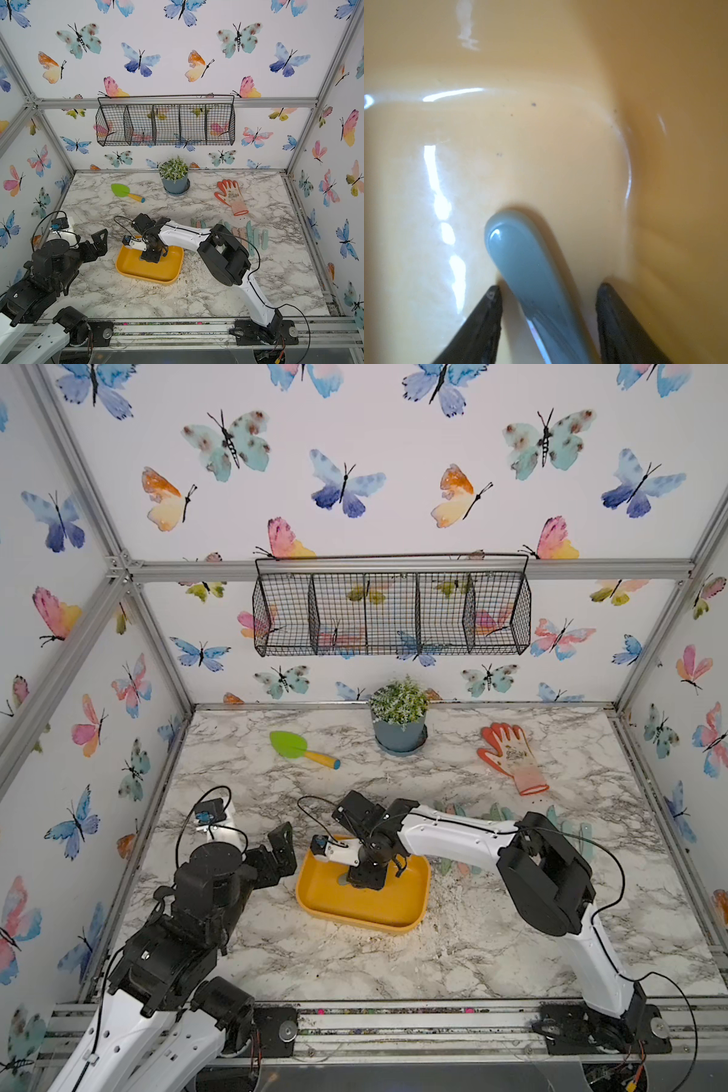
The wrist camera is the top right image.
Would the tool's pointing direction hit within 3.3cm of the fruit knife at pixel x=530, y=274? Yes
